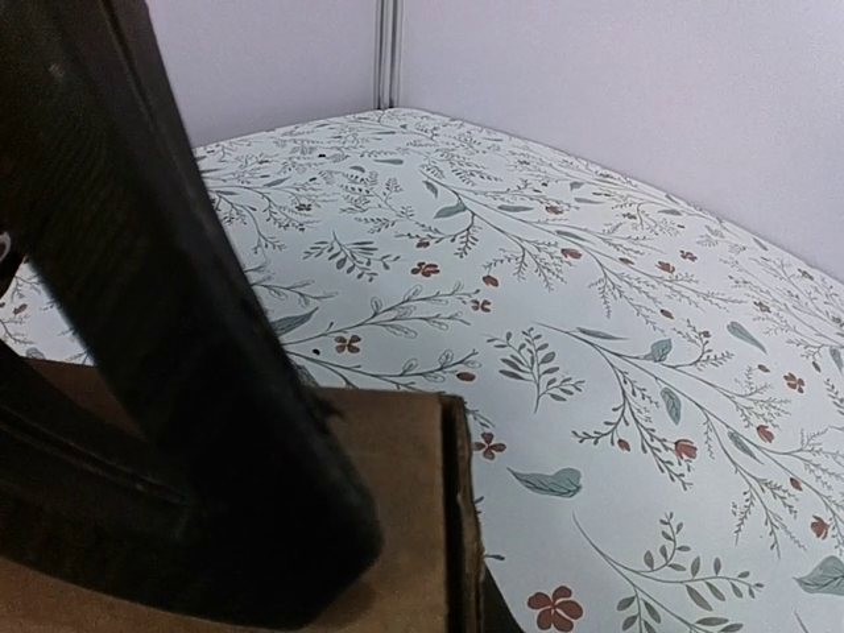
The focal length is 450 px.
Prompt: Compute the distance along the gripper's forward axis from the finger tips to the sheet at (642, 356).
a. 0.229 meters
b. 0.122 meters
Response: b. 0.122 meters

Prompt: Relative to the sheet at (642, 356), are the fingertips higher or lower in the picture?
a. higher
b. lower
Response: b. lower

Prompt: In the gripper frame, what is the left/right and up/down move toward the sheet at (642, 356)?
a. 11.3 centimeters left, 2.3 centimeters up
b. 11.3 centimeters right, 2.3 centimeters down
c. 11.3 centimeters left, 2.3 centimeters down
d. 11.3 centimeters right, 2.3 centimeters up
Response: b. 11.3 centimeters right, 2.3 centimeters down

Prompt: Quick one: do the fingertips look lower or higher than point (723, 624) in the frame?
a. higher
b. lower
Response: a. higher

